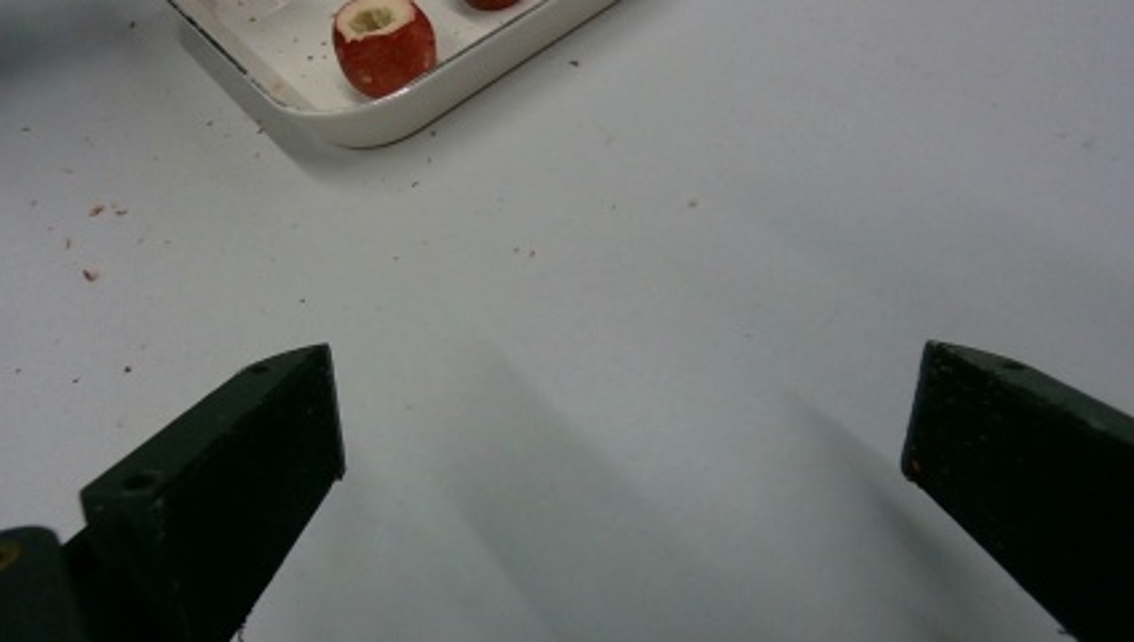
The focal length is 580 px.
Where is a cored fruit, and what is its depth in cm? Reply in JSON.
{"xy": [383, 30], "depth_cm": 16.8}
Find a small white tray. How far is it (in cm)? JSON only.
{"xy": [268, 33], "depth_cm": 21.6}
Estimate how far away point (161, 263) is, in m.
0.162
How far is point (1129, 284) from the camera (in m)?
0.120
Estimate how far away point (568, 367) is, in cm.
12.8
